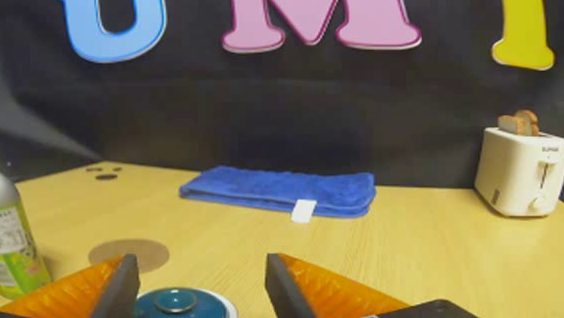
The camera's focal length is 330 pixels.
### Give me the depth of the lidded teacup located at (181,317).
179 mm

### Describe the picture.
A robot gripper with orange pads is over a light wooden table holding a folded blue towel, a white toaster with bread, a bottle with a green label and a round teal object, with colorful letters on a black backdrop behind.

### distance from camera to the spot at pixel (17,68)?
682 mm

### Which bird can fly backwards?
The hummingbird

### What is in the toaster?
Slices of bread

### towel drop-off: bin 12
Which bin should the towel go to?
Bin 12

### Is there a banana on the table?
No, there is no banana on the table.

